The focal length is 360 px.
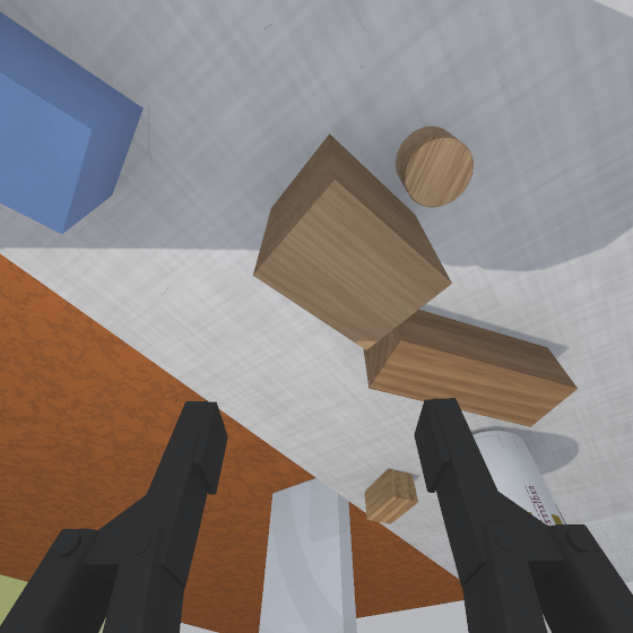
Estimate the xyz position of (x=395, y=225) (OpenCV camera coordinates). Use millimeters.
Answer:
(29, -33, 130)

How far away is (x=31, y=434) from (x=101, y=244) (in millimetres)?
2215

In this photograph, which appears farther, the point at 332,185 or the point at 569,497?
the point at 569,497

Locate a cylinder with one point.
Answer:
(434, 166)

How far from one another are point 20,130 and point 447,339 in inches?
8.31

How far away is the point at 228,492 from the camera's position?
7.244 feet

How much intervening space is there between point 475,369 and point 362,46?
169 millimetres

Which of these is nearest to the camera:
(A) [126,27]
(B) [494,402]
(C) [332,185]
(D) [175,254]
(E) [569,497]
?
(C) [332,185]

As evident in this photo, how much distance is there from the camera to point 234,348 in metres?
0.246

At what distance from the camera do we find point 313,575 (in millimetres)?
1715

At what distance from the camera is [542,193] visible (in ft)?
0.585

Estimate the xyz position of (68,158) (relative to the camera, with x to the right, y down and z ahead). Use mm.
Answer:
(-88, -56, 126)

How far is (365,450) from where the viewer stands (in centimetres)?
32.5

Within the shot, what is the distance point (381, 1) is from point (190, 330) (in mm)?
196

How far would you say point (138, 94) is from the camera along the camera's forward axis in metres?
0.153

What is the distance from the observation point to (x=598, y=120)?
158 mm

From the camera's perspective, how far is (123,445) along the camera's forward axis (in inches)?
74.41

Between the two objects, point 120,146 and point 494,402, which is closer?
point 120,146

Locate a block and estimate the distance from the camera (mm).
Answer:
[348, 249], 125 mm
